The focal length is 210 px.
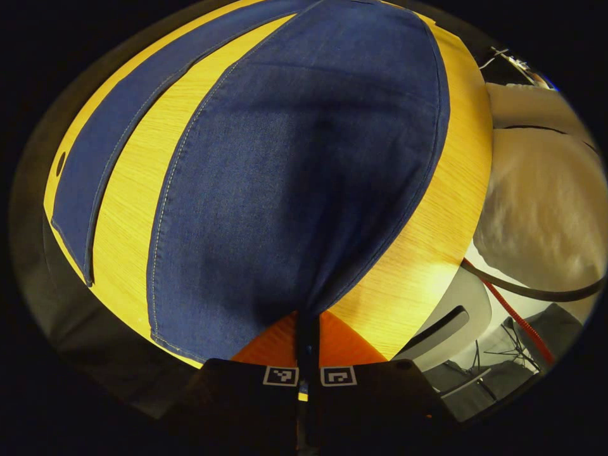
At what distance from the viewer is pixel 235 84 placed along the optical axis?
104 millimetres

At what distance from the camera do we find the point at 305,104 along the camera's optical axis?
0.104 m

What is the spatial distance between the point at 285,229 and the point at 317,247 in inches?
0.83

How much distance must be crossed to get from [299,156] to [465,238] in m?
0.126

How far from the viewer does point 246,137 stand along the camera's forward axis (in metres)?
0.109

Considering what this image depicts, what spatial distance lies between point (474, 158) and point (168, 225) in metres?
0.228

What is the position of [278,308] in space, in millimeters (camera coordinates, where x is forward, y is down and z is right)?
(120, 58, -16)

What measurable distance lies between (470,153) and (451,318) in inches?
9.05

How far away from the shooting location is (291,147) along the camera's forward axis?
108 mm

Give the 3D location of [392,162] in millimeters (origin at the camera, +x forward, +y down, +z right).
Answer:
(104, -43, 51)

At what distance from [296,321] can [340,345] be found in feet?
0.115

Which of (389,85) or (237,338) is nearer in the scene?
(389,85)

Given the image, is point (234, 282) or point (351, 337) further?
point (234, 282)

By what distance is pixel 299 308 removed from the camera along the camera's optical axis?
0.391ft

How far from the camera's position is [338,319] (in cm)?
11.0

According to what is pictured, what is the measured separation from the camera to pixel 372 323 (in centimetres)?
12.1

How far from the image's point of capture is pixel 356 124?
0.103 metres

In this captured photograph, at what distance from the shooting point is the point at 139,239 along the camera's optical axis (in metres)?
0.128

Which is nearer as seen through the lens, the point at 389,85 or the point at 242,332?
the point at 389,85

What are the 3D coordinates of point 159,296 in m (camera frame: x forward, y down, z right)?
(0.130, 0.065, -0.123)

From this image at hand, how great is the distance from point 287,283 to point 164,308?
0.384 feet
